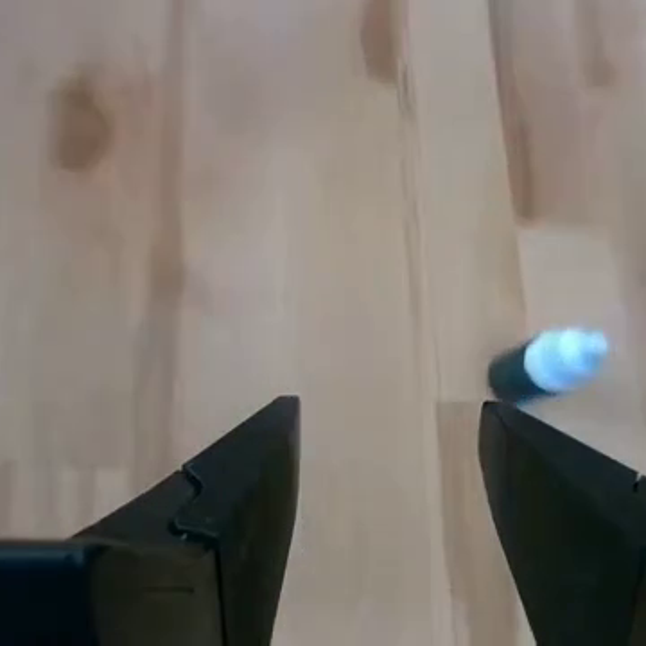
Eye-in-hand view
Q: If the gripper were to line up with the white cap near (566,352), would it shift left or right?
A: right
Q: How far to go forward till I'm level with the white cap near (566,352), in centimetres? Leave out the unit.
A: 6.1
